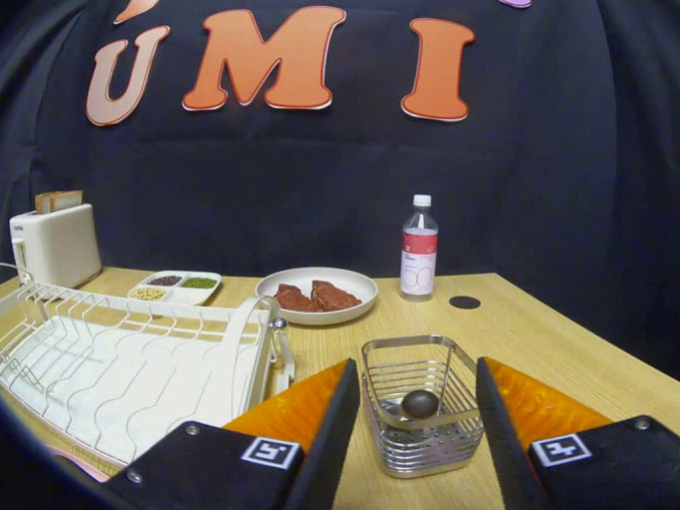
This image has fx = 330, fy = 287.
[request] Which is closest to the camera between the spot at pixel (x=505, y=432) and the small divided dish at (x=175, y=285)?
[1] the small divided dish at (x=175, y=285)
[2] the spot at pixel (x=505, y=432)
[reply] 2
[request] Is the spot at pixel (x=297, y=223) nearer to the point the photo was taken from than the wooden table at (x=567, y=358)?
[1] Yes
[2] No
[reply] 2
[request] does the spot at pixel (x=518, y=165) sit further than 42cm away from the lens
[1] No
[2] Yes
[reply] 2
